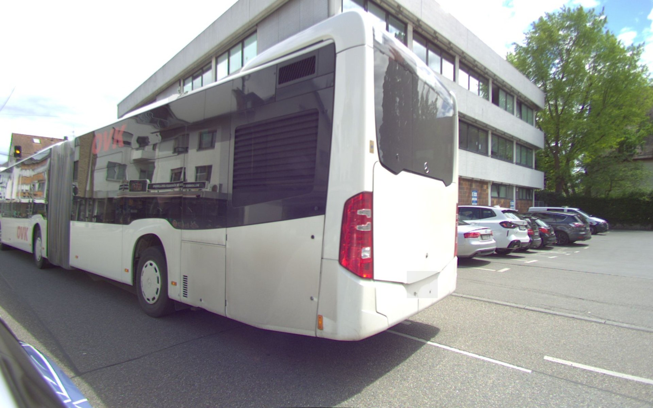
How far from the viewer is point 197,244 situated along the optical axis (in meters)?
4.77

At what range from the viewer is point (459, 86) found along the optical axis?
2174 millimetres

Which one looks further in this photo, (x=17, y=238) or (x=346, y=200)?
(x=17, y=238)

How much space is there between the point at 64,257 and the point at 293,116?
656cm

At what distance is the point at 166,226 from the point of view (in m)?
4.30

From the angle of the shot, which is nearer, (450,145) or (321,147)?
(450,145)

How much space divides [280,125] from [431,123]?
4.61ft

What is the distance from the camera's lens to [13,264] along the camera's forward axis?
9.05 meters

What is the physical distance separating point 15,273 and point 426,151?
955 centimetres

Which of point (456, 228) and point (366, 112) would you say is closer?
point (456, 228)

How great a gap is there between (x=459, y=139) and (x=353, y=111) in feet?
2.99

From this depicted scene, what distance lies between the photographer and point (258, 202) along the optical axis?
570 cm

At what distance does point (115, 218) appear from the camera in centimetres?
534

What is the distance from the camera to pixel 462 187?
2193mm

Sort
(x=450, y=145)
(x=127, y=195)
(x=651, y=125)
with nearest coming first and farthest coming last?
(x=450, y=145), (x=127, y=195), (x=651, y=125)

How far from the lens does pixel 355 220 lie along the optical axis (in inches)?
100

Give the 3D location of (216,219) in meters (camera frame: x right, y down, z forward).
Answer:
(-1.10, 0.17, 3.54)

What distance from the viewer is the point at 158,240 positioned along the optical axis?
173 inches

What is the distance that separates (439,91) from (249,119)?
190 cm

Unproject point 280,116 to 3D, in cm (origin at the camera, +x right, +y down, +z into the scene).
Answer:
(-38, -77, 310)

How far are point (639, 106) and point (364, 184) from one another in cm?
4103

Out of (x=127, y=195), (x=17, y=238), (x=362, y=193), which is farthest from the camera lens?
(x=17, y=238)

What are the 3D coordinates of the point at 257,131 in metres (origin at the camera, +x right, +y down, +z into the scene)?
(-1.06, -1.16, 5.68)
